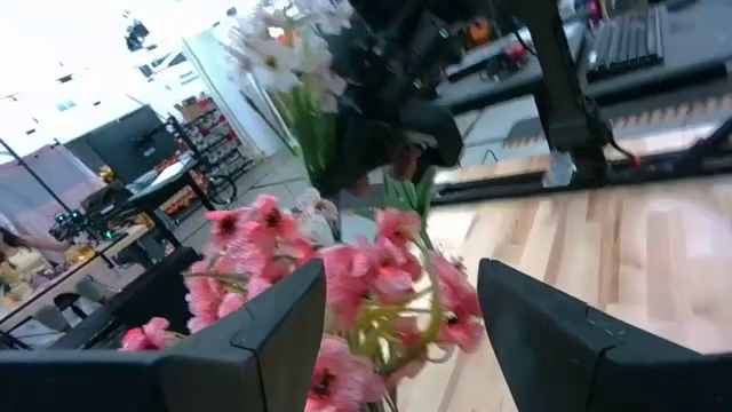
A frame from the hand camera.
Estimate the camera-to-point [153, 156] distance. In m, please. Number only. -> 3.11
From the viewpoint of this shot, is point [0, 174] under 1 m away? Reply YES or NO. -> NO
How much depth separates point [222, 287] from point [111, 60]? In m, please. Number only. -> 4.59
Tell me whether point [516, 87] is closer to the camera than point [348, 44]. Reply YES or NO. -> NO
